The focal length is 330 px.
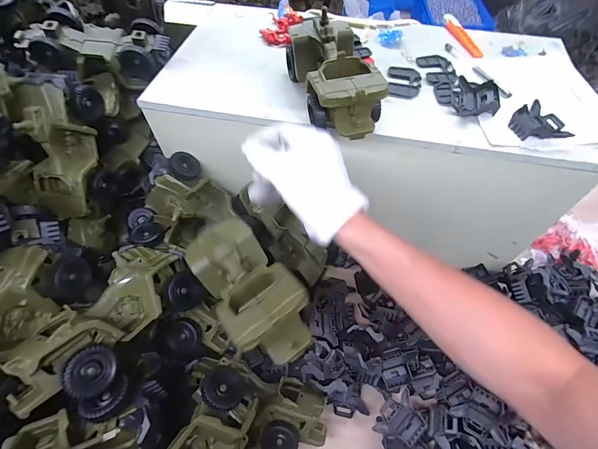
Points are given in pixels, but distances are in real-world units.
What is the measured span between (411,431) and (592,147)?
1.354 ft

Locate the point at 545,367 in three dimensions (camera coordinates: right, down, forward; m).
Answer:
(0.184, 0.107, 0.240)

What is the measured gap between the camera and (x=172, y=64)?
19.28 inches

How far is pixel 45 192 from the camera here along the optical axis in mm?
470

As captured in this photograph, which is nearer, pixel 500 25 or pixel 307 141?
pixel 307 141

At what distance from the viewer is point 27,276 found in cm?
34.4

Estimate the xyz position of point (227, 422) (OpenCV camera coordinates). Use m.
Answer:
(-0.072, 0.202, 0.340)

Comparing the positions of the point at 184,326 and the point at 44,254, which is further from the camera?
the point at 184,326

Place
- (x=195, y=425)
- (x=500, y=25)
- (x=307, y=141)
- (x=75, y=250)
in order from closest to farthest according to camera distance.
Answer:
(x=307, y=141)
(x=195, y=425)
(x=75, y=250)
(x=500, y=25)

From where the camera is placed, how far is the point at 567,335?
1.475 feet

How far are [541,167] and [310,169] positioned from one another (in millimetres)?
319

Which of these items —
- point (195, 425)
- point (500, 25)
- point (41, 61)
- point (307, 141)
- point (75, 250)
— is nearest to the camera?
point (307, 141)

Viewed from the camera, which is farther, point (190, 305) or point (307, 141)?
point (190, 305)

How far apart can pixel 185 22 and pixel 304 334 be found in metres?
0.54

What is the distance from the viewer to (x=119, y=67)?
47.7 cm

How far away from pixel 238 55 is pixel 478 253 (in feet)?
1.69

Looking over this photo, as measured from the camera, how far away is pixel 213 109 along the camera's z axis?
1.435 ft

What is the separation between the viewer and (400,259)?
0.883 feet

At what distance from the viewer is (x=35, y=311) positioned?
1.202 feet

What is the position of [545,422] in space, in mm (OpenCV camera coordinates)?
(181, 145, 235)

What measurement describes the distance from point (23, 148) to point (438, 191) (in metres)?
0.66

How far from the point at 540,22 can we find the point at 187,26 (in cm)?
227.3

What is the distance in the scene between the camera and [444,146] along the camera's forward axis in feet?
1.29
